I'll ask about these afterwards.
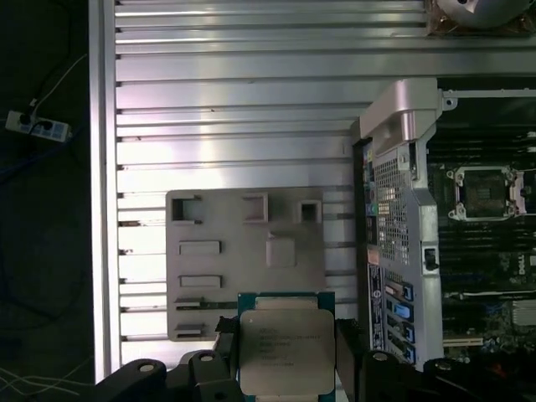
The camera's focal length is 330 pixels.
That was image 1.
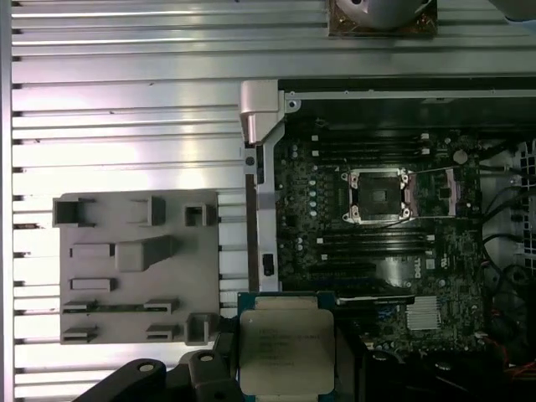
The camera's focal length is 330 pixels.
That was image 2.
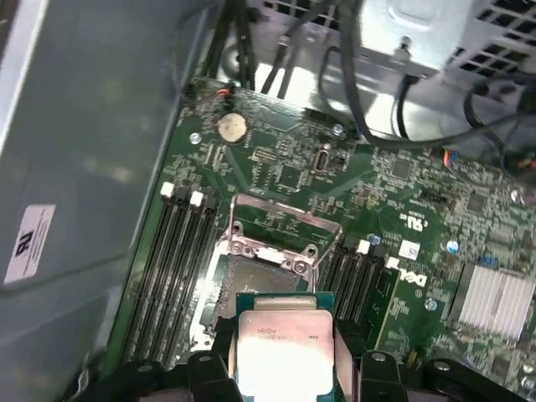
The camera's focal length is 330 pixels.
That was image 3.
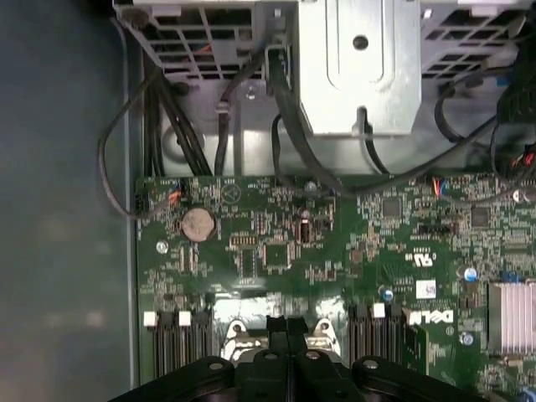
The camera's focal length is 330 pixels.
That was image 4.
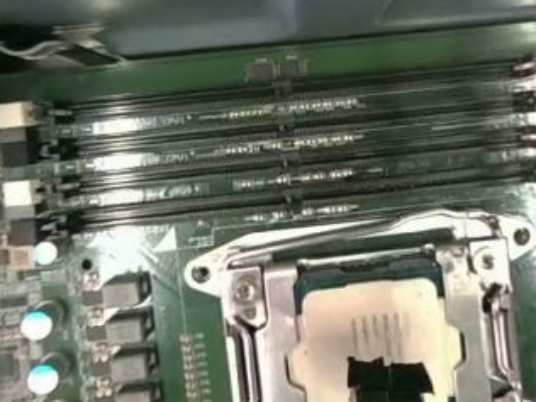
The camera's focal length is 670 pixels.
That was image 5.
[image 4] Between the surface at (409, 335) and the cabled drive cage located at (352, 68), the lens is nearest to the cabled drive cage located at (352, 68).
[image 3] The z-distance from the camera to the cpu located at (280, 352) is 14.0 centimetres.
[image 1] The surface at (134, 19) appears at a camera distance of 47.4 centimetres.
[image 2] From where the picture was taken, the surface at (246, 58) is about 47.4 centimetres away.
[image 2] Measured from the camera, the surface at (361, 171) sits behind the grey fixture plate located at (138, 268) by 13.3 centimetres.
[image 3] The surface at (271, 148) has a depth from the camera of 23.7 centimetres.
